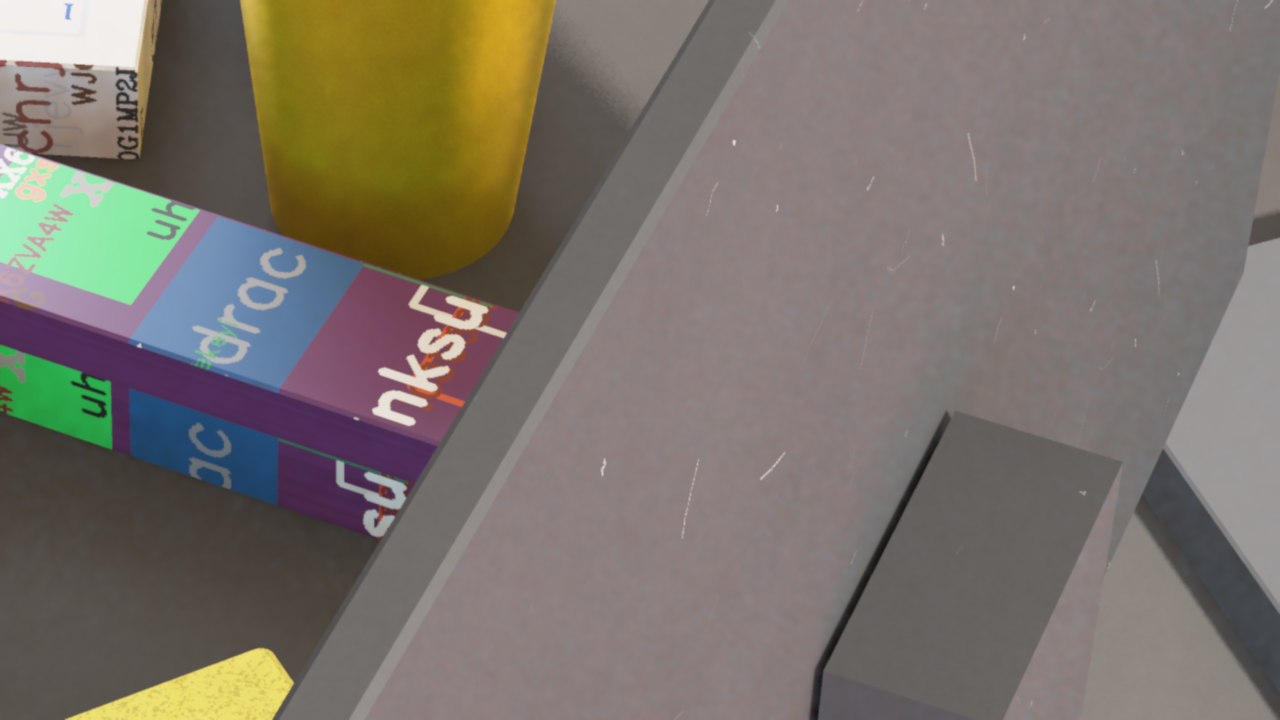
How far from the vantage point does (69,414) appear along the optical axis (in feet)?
3.667

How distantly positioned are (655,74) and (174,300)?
16.3cm

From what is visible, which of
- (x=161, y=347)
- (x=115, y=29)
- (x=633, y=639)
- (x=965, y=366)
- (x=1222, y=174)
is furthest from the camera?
(x=115, y=29)

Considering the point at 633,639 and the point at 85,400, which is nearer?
the point at 633,639

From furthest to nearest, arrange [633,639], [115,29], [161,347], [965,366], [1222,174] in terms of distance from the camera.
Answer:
[115,29], [161,347], [1222,174], [965,366], [633,639]

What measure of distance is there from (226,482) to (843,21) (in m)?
0.525

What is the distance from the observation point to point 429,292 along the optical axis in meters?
1.110

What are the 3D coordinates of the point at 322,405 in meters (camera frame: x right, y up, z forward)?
(-0.066, -0.009, 1.085)

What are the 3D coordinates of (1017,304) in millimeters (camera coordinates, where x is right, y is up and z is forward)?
(56, 8, 772)

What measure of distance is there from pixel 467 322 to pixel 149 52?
138 mm

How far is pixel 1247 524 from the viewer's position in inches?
43.06

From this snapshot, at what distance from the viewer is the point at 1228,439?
111.2cm

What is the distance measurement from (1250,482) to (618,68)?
201mm

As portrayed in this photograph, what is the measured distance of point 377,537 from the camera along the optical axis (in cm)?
110.4

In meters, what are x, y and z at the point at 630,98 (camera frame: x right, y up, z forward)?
(-0.002, 0.061, 1.213)

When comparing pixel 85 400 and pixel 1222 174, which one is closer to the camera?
pixel 1222 174

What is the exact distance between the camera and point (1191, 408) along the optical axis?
111.8 centimetres

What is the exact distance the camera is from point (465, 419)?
1.711 ft

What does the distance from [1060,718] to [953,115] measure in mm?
109

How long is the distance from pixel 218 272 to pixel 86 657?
0.091 metres

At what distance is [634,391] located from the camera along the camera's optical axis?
558 millimetres

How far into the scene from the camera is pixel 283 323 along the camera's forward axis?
110.1 centimetres

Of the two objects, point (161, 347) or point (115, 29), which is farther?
point (115, 29)
